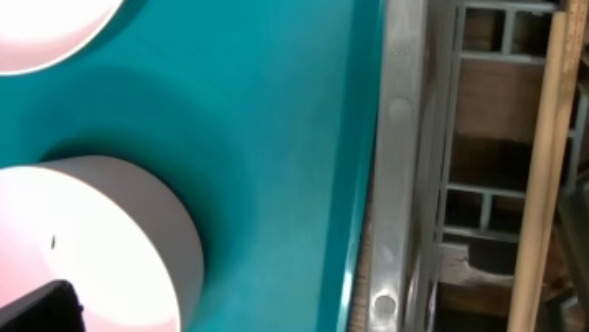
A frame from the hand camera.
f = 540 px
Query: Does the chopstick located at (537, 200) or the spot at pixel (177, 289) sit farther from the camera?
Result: spot at pixel (177, 289)
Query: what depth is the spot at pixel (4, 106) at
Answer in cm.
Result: 28.8
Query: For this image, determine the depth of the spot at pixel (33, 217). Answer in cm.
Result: 29.4
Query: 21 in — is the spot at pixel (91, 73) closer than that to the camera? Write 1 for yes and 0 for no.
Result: 1
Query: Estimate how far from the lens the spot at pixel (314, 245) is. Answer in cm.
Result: 25.7
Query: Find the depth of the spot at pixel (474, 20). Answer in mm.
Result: 195
